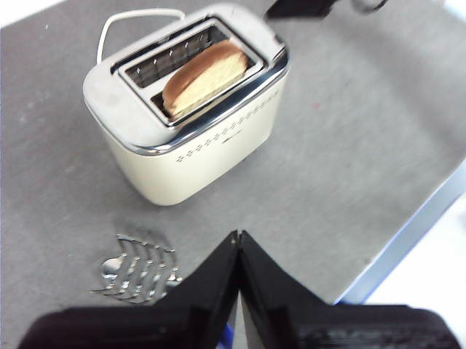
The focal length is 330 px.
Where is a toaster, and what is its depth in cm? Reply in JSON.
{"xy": [197, 150], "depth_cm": 39.9}
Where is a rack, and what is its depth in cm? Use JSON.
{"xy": [139, 267], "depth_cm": 47.0}
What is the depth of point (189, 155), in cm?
39.7
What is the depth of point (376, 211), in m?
0.54
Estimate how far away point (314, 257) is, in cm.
49.7
